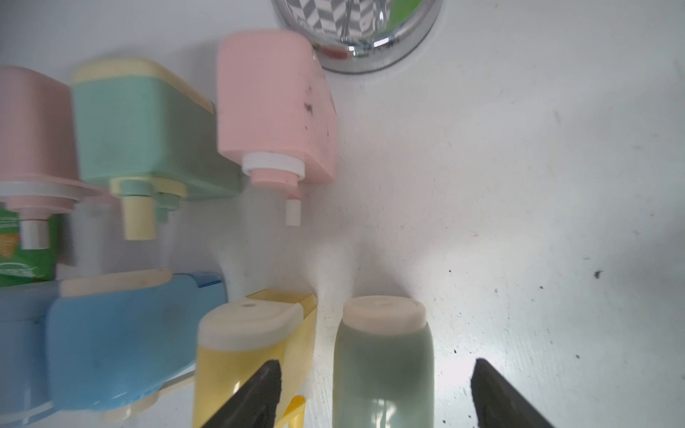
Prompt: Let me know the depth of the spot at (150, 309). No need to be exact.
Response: 14 centimetres.

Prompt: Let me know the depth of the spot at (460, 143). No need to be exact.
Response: 20 centimetres.

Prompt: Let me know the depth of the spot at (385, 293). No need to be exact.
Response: 20 centimetres.

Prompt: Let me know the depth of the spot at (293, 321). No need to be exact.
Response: 15 centimetres.

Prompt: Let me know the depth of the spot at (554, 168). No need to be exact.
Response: 20 centimetres.

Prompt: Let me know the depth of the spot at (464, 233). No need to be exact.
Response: 20 centimetres.

